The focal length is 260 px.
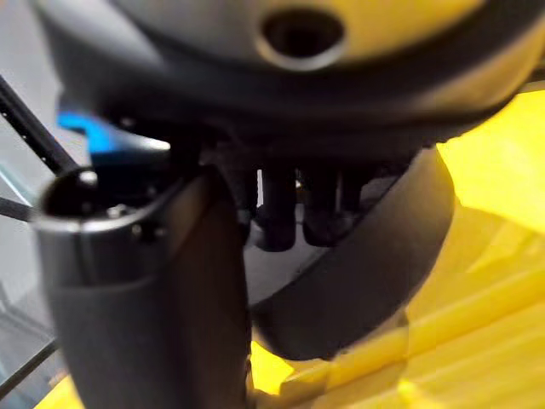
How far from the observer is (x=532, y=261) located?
0.104 m

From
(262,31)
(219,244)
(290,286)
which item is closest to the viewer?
(262,31)

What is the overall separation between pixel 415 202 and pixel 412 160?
0.057 ft

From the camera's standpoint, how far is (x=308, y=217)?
4.07 inches

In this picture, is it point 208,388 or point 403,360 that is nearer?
point 208,388

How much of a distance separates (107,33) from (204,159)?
0.028m

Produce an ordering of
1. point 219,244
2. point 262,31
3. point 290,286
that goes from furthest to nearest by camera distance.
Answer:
point 290,286
point 219,244
point 262,31

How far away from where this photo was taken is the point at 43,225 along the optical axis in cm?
4.4

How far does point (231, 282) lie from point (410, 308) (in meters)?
0.085

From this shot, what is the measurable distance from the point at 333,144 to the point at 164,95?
0.120 ft

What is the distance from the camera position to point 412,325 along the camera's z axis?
0.343 feet

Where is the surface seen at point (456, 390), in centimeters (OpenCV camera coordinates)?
(6.0, 6.1, 8.6)

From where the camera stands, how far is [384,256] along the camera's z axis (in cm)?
10.2

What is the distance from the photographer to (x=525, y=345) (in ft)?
0.286

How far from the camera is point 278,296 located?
93mm

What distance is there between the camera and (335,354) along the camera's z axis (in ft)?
0.312

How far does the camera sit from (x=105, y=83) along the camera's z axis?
0.049 m

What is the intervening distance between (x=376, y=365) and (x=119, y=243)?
4.20 inches

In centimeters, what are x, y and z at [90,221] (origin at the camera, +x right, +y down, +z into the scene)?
(-3.1, 0.2, 4.2)

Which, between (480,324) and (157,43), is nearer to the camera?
(157,43)

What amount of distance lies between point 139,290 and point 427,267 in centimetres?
10.2

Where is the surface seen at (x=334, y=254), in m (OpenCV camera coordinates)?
(0.021, 0.017, 0.094)

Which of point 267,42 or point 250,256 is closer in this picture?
point 267,42
